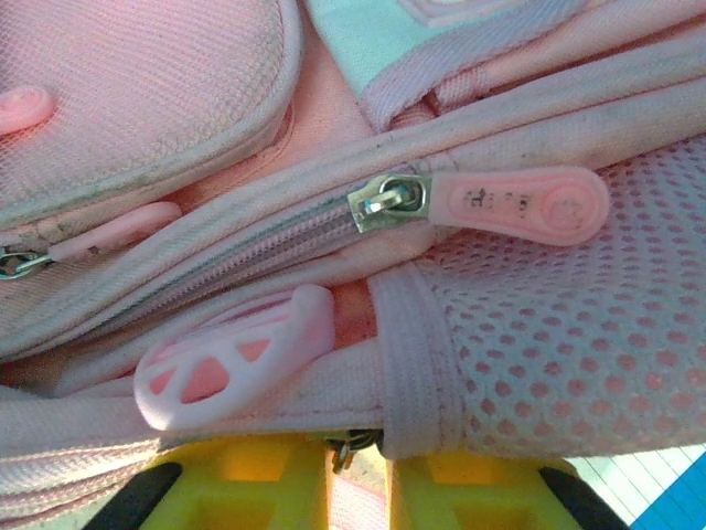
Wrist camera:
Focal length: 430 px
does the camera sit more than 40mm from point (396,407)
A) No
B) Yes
B
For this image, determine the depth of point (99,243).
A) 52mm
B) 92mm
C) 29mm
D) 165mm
B
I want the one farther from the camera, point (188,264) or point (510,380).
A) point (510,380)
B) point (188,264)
B
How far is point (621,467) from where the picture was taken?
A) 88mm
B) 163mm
B
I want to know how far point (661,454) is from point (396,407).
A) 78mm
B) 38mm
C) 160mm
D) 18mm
C
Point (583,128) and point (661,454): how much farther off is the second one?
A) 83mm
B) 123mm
A
